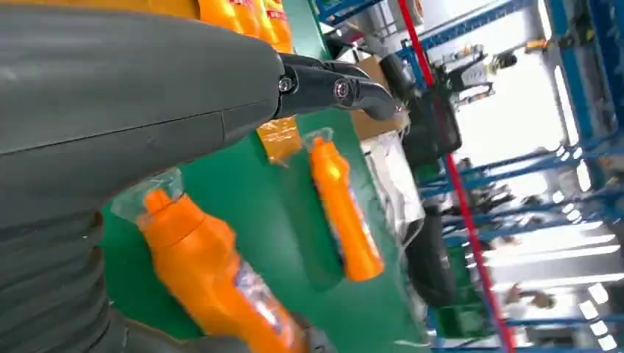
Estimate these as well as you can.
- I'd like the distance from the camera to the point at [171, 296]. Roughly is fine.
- 31 cm
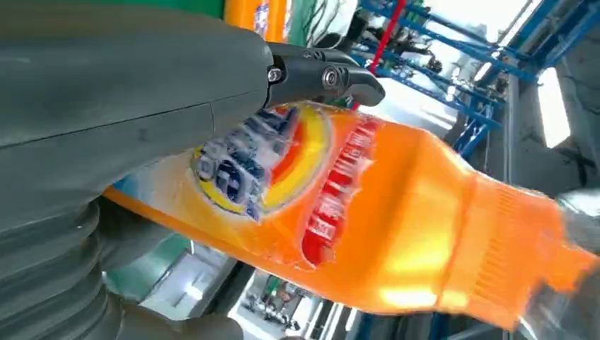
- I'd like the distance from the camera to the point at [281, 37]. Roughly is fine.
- 60 cm
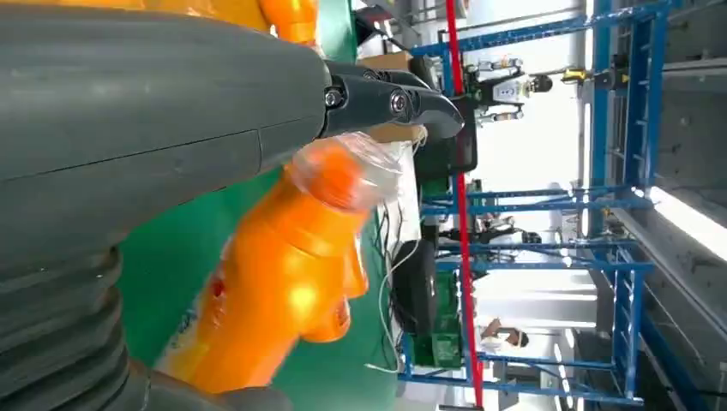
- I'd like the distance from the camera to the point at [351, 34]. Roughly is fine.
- 87 cm
